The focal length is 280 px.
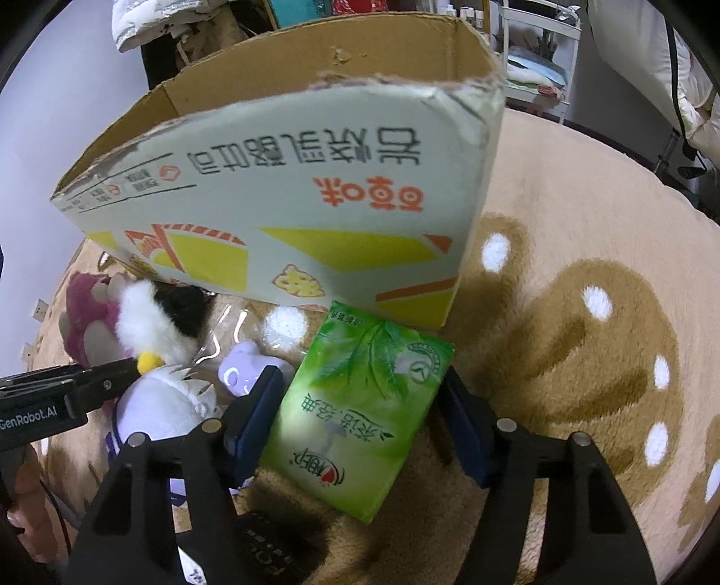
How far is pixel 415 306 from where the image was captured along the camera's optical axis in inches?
4.22

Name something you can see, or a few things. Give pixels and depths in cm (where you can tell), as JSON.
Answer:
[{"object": "white toy", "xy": [149, 315], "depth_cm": 11.6}, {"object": "doll", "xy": [157, 405], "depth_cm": 9.1}, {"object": "green tissue pack", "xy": [364, 405], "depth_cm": 9.3}, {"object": "bear", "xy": [85, 310]}, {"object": "open box", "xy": [279, 193], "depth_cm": 6.3}, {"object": "tan rug", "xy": [585, 315], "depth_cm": 11.6}]

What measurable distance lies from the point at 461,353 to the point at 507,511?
0.279 feet

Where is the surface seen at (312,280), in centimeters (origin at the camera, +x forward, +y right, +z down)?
(10.7, -1.8, -0.7)

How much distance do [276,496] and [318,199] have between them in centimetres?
13.3

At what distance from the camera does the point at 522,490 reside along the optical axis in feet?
0.15

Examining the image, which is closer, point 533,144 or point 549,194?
point 549,194

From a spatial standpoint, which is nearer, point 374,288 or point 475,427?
point 475,427

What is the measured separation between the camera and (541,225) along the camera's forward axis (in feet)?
0.48

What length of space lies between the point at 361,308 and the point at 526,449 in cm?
8.7

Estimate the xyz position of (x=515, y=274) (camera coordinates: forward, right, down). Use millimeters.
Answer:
(134, 86, -13)

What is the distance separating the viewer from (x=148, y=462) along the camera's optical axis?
54 mm

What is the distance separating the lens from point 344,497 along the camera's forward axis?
79 millimetres

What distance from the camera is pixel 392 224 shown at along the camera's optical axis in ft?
0.22

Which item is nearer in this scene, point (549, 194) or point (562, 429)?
point (562, 429)

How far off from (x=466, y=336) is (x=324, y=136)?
0.363ft

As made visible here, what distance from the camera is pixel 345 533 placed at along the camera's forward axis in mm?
96

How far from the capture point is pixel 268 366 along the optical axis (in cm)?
10.7
